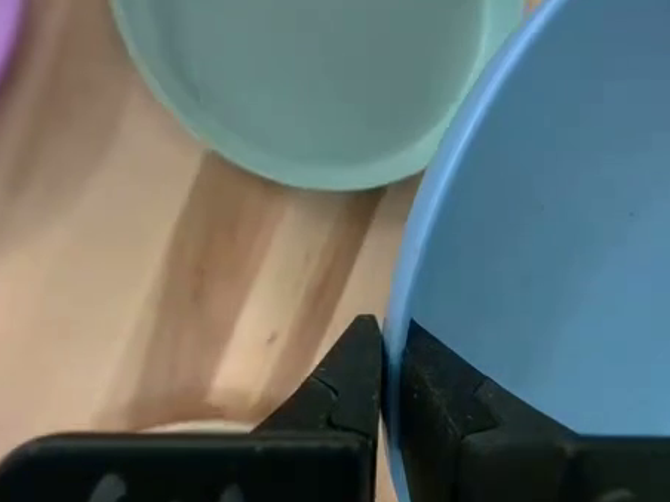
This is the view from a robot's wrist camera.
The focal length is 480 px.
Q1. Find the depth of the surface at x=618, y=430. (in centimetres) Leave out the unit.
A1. 15.6

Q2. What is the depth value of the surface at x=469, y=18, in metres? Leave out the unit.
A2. 0.246

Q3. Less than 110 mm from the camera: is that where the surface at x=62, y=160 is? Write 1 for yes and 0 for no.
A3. 0

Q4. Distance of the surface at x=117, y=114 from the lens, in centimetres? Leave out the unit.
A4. 21.4

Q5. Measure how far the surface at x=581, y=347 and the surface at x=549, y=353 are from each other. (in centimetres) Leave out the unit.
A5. 1.3

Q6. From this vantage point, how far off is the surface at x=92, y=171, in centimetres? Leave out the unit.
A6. 21.3

